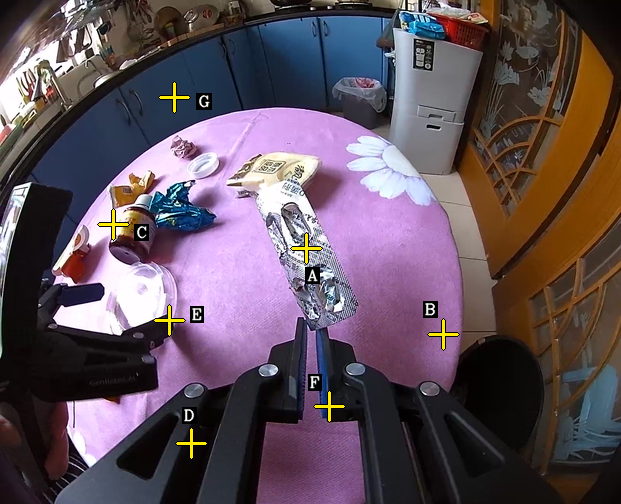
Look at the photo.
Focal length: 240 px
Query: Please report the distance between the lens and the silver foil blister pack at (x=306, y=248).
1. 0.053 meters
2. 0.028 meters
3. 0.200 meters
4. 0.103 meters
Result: 4
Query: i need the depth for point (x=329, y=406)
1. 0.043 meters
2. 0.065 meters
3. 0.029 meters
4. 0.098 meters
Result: 2
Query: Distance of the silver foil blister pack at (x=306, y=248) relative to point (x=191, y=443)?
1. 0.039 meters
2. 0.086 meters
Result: 2
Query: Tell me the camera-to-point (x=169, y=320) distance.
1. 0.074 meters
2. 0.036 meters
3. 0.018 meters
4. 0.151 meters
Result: 4
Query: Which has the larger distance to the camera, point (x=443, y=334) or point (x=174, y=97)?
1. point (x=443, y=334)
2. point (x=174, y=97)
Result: 2
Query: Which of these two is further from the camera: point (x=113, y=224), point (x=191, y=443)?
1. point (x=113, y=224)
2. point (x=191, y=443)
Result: 1
